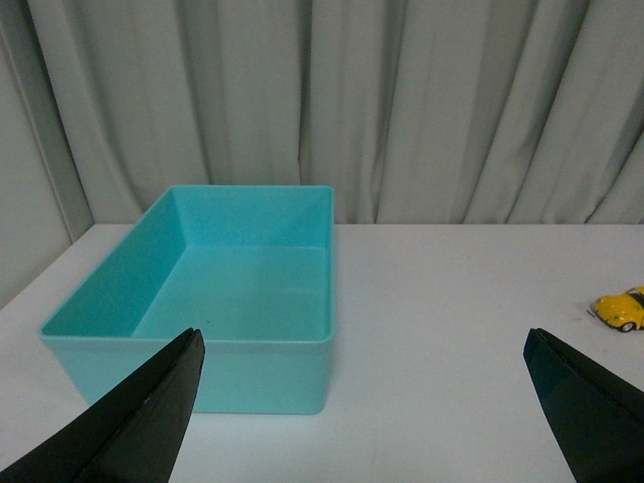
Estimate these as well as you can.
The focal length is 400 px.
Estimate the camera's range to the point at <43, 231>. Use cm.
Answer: 57.5
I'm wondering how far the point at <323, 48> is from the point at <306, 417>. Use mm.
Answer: 438
